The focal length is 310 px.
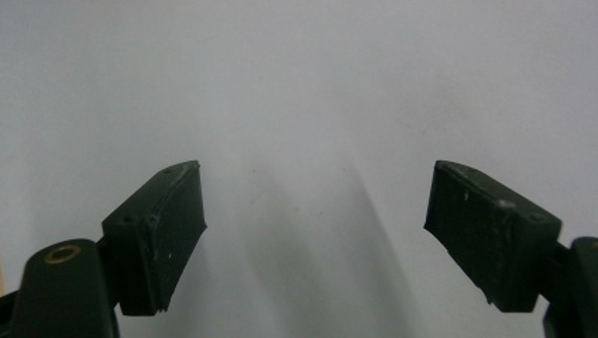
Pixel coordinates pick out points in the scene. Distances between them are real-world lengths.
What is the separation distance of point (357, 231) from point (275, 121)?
0.060 meters

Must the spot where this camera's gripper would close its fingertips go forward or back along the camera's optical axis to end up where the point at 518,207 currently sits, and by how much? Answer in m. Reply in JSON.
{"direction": "back", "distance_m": 0.042}

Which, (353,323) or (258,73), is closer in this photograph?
(353,323)

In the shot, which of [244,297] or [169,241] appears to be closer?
[169,241]

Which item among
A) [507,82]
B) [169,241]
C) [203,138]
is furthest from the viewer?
[507,82]

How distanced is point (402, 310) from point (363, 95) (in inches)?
3.77

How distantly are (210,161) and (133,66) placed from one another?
0.062 m

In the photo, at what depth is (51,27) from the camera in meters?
0.148

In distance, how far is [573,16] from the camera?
17.7 centimetres

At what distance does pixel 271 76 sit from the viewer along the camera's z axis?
0.483 feet

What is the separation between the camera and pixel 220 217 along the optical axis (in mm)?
123

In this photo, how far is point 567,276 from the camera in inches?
2.50

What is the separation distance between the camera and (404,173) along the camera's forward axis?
5.34 inches

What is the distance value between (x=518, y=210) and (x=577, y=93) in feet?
0.459

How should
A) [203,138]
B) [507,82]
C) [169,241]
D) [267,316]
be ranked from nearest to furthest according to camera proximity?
[169,241] < [267,316] < [203,138] < [507,82]

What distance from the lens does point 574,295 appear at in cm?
6.1

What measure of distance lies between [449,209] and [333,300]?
0.184ft

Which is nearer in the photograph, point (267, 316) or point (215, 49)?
point (267, 316)

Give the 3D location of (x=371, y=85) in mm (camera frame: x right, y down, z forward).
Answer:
(36, -42, 150)

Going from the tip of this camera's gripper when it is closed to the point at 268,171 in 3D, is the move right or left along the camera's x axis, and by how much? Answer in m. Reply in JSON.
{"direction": "left", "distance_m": 0.021}

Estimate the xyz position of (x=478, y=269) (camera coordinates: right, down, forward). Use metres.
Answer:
(0.047, 0.026, 0.079)

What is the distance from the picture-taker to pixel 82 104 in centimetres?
13.5

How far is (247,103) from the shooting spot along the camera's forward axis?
0.141 metres

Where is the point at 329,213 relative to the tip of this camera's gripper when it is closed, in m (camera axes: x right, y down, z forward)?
(0.004, 0.010, 0.015)

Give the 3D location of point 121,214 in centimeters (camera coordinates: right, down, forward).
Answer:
(-3.8, 1.0, 6.5)

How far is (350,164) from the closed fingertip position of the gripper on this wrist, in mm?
29

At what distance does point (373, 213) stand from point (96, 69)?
0.142 meters
